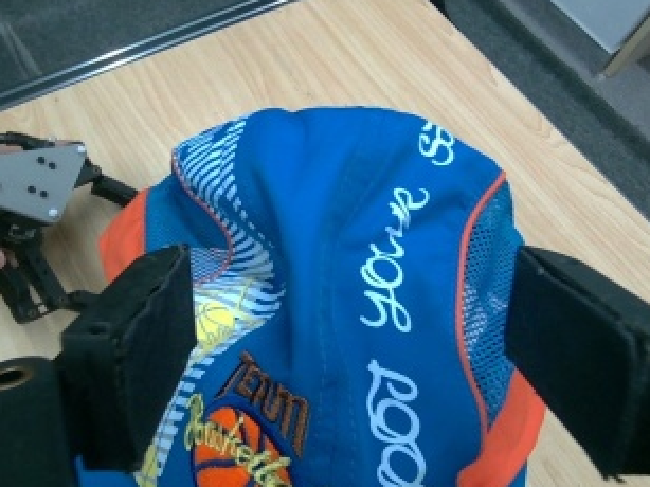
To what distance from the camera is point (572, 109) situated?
1.35 m

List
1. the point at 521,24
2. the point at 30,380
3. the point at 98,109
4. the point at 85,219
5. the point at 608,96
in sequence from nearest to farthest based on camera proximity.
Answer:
the point at 30,380
the point at 85,219
the point at 98,109
the point at 608,96
the point at 521,24

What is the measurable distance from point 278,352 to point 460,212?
75mm

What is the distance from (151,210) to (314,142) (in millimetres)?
104

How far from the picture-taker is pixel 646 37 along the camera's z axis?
1292 mm

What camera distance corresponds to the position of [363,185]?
0.437ft

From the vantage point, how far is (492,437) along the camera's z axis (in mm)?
141

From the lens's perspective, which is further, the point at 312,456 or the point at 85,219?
the point at 85,219

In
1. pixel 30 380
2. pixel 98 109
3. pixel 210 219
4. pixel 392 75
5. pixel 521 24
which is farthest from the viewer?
pixel 521 24

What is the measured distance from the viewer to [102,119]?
446mm

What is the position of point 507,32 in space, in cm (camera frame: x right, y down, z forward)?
(57.3, -66.5, 146.2)

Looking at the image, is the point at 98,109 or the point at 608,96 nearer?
the point at 98,109

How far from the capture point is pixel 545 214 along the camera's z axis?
0.45 m

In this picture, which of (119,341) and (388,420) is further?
(388,420)

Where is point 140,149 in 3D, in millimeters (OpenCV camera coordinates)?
(-177, -91, 436)

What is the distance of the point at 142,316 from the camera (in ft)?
0.23

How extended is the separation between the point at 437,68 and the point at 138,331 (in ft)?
1.70

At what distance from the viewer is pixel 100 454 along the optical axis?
0.07 meters

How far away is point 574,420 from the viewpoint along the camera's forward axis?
7.8cm

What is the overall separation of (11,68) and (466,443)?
1496 millimetres

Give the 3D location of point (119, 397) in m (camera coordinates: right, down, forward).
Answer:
(-0.030, 0.022, 0.066)

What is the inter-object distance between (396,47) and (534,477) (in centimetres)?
44.4

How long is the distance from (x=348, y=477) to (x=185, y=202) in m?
0.13
